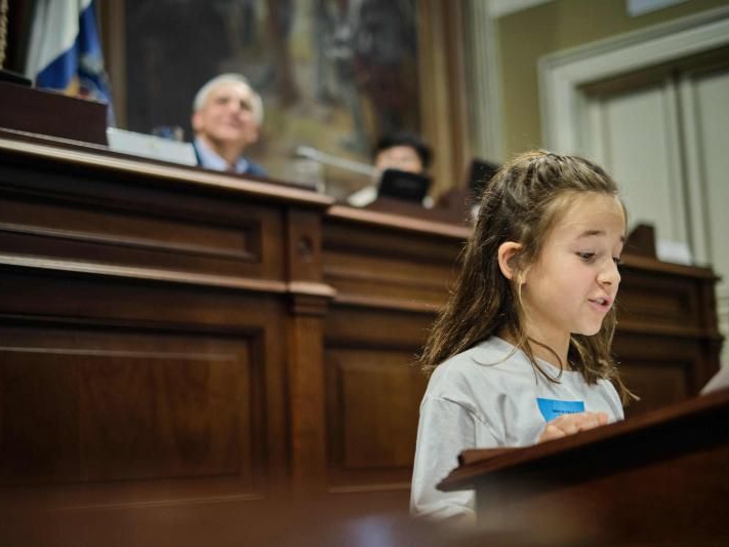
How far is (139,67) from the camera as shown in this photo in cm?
629

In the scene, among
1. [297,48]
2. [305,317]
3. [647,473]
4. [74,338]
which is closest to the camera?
[647,473]

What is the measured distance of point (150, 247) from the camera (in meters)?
3.02

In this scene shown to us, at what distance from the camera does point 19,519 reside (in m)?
2.52

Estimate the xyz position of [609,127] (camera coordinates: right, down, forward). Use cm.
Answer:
(205, -122, 847)

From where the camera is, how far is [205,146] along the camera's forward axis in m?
5.71

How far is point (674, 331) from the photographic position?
4.97 meters

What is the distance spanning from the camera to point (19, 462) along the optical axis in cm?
260

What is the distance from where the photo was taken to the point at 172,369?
2.98m

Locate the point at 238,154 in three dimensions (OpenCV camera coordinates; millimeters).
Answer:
(-719, -678, 5787)

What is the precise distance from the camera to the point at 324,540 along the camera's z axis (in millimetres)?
1260

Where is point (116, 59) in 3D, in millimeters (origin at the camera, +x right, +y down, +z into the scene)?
(-1503, -1298, 6148)

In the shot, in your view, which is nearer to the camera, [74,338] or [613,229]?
[613,229]

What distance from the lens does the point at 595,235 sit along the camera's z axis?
180 centimetres

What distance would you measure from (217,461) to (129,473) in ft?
1.00

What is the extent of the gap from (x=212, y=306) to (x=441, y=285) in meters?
1.18

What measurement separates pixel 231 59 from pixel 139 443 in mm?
4462

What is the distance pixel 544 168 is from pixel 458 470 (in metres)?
0.88

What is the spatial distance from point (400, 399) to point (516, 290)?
6.00 ft

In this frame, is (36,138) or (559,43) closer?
(36,138)

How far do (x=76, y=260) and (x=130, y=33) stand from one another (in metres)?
3.78

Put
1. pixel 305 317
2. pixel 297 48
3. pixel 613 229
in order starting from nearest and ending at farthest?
pixel 613 229
pixel 305 317
pixel 297 48

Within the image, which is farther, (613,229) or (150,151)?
(150,151)
